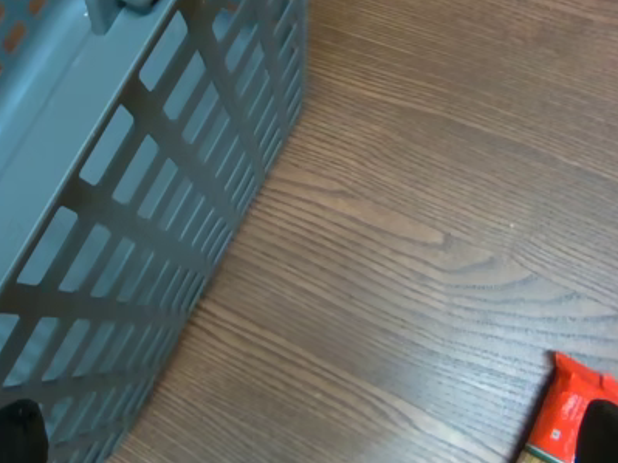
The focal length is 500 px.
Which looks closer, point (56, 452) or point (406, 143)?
point (56, 452)

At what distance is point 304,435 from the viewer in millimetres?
353

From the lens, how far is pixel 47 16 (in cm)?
41.4

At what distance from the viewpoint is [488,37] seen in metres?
0.412

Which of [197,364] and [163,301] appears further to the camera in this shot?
[197,364]

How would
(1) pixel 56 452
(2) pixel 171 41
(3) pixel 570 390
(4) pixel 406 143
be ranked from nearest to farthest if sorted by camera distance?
(2) pixel 171 41 < (1) pixel 56 452 < (3) pixel 570 390 < (4) pixel 406 143

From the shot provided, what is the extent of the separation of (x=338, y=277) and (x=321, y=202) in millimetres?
61

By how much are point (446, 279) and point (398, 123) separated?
0.129 metres

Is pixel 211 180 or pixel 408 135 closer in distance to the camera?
pixel 211 180

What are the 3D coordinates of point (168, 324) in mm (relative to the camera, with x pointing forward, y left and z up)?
(309, 87, -58)

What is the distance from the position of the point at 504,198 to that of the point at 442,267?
7.0 centimetres

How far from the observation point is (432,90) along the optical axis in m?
0.406

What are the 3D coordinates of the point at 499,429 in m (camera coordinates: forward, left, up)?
(0.340, -0.131, -0.137)

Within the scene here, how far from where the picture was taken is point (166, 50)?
0.170 metres

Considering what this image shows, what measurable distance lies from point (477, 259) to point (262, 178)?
0.168 metres

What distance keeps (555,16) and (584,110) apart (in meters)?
0.085

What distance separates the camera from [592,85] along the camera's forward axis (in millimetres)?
393

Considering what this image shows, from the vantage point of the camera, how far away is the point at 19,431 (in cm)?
8.5

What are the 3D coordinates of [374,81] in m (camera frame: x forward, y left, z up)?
(0.413, -0.053, 0.121)

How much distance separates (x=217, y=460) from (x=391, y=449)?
4.90 inches

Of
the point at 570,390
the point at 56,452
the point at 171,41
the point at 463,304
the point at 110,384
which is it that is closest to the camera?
the point at 171,41

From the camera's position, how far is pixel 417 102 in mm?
405

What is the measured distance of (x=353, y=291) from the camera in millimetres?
374
